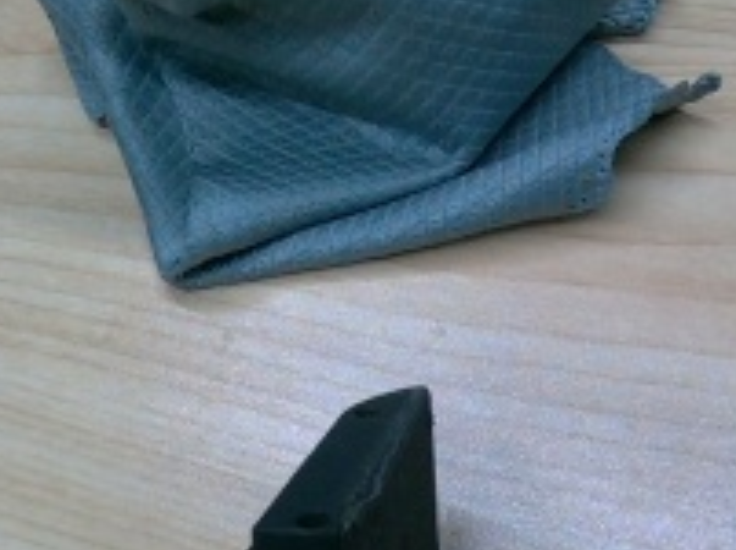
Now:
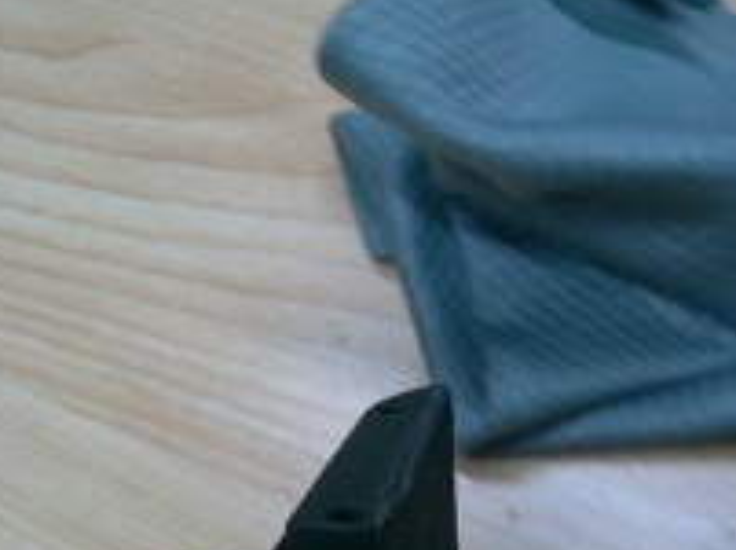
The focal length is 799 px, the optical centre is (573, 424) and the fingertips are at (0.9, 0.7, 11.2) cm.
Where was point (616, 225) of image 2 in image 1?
[308, 50]
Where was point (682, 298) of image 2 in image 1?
[389, 123]
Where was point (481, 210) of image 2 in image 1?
[188, 57]
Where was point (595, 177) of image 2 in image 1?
out of view
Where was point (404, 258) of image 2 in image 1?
[113, 111]
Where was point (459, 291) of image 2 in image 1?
[168, 135]
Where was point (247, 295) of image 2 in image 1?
out of view
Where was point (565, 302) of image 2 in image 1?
[274, 136]
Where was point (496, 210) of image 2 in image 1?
[194, 50]
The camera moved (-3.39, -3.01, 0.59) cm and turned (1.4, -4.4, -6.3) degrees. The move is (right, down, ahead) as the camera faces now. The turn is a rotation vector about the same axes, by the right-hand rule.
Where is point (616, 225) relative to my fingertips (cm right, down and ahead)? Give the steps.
Match in image 1: (308, 50)
Lens distortion: small
With the camera's turn undone = (308, 50) rotated by (-1.4, 4.4, 6.3) degrees = (417, 58)
Shift in x = 417 - 616 = -199 px
Pixels from centre = 417 - 573 = -156 px
Depth = (focal length * move right - pixels from centre * move ahead) / shift = (799 * (-3.39) - (-156) * 0.59) / (-199) = (-2708.61 - (-92.04)) / (-199) = -2616.57 / (-199) = 13.1 cm
Right of the camera = (x - centre x) * depth / focal length = (616 - 573) * 13.1 / 799 = 0.7 cm
Down from the camera = (y - centre y) * depth / focal length = (225 - 424) * 13.1 / 799 = -3.3 cm
From the fingertips = (right, down, depth) - fingertips = (0.7, -3.3, 13.1) - (0.9, 0.7, 11.2) = (-0.2, -4.0, 1.9) cm
Between the fingers? no
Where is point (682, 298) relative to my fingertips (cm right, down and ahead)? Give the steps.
Match in image 1: (389, 123)
Lens distortion: small
With the camera's turn undone = (389, 123) rotated by (-1.4, 4.4, 6.3) degrees = (486, 134)
Shift in x = 486 - 682 = -196 px
Pixels from centre = 486 - 573 = -87 px
Depth = (focal length * move right - pixels from centre * move ahead) / shift = (799 * (-3.39) - (-87) * 0.59) / (-196) = (-2708.61 - (-51.33)) / (-196) = -2657.28 / (-196) = 13.6 cm
Right of the camera = (x - centre x) * depth / focal length = (682 - 573) * 13.6 / 799 = 1.9 cm
Down from the camera = (y - centre y) * depth / focal length = (298 - 424) * 13.6 / 799 = -2.1 cm
From the fingertips = (right, down, depth) - fingertips = (1.9, -2.1, 13.6) - (0.9, 0.7, 11.2) = (1.0, -2.8, 2.4) cm
Between the fingers? no
